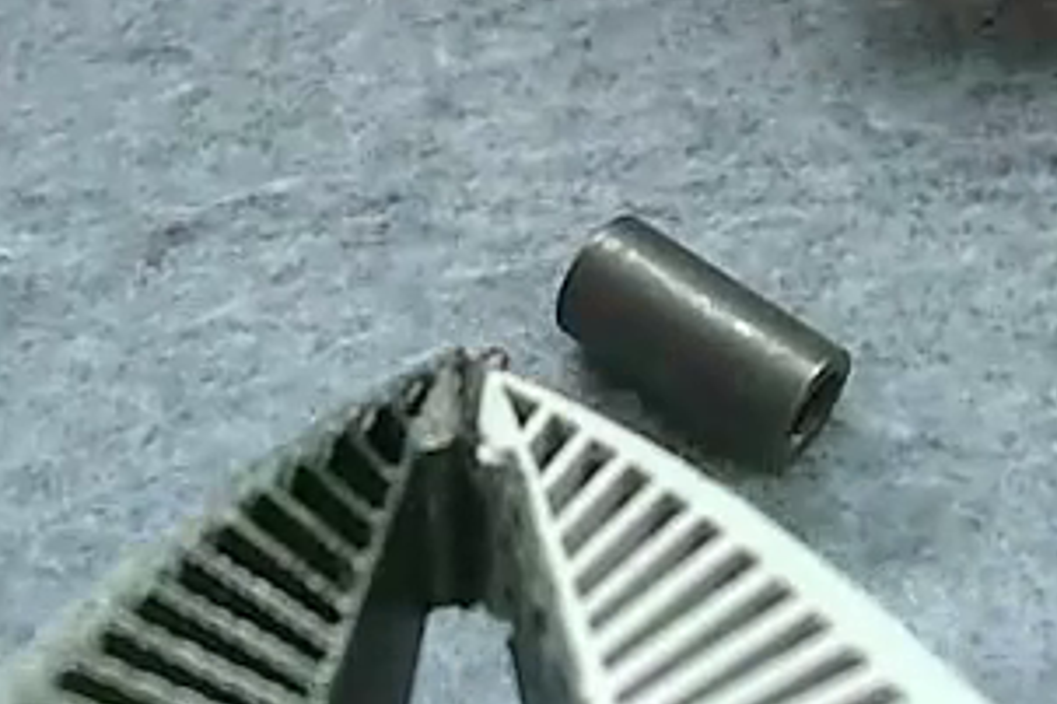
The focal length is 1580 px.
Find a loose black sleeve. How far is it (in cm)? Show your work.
Pixel: (705, 344)
Edge pixels: (569, 269), (820, 430)
Apparent size = √((820 − 569)² + (430 − 269)²) = 298 px
Actual size ≈ 3.7 cm
Distance = focal length × actual size ÷ apparent size = 1580 × 3.7 ÷ 298 = 19.6 cm
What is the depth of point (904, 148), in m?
0.22
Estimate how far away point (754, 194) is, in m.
0.22
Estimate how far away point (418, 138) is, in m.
0.23
